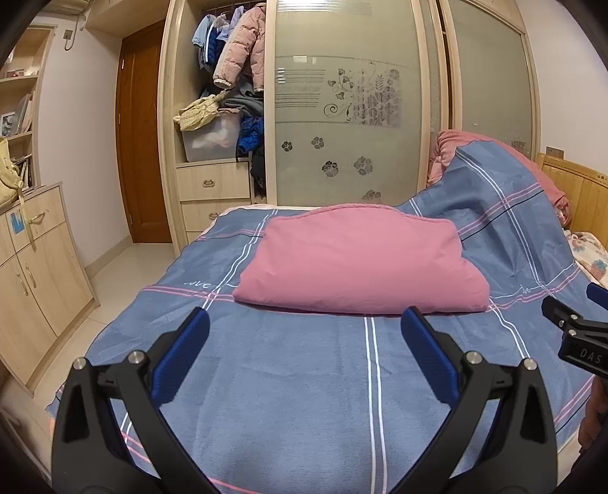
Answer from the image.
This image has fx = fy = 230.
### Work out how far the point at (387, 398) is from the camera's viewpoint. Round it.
Approx. 10 inches.

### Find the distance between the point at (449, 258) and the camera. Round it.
Approx. 17 inches.

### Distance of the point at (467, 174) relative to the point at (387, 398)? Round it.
Approx. 31 inches.

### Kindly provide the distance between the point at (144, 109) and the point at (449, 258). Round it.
Approx. 83 inches.

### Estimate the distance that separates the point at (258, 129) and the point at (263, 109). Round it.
Approx. 4 inches.

